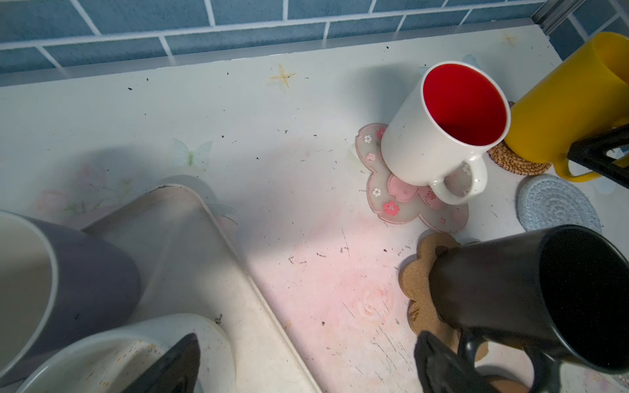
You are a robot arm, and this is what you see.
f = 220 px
Input: Project the fingertip-to-brown paw-print coaster @ [416, 283] vector onto the approach axis: how long is it?
Output: The axial distance from the jaws to the brown paw-print coaster @ [416, 283] is 10.6cm.
Input: how far sideways is the pink flower coaster @ [401, 203] from the tool tip
Output: Relative to the jaws, the side-to-side position of the pink flower coaster @ [401, 203] is 10.7cm to the right.
Input: How should I move — left/right, up/down — so the gripper aims at the woven rattan coaster @ [517, 165]?
Output: You point straight at the woven rattan coaster @ [517, 165] after moving 26.7cm to the right and 0.8cm up.
Input: What's the left-right separation from the fingertips to the brown paw-print coaster @ [416, 283]?
Output: To line the gripper up with the brown paw-print coaster @ [416, 283], it needs to move 11.2cm to the right.
Input: Looking at the gripper, is the lavender cup @ [87, 276] off to its left or its right?
Output: With respect to the fingers, the lavender cup @ [87, 276] is located on the left.
